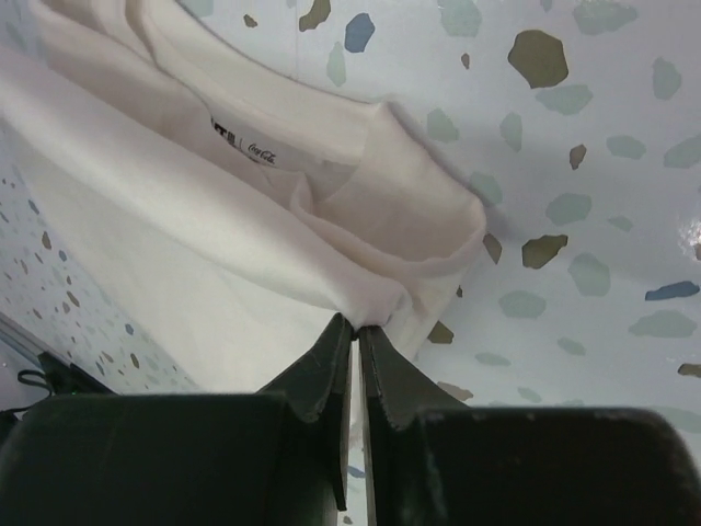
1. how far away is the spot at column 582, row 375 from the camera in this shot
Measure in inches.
The depth is 7.3 inches.
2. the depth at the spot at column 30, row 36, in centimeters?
Looks like 28.7 centimeters.
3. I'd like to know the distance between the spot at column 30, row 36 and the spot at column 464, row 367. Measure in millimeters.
I get 351 millimeters.
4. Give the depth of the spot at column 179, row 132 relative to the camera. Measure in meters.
Roughly 0.228 meters from the viewpoint.
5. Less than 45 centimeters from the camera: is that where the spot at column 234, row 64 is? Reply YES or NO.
YES
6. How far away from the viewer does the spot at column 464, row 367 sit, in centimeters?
Roughly 21.8 centimeters.
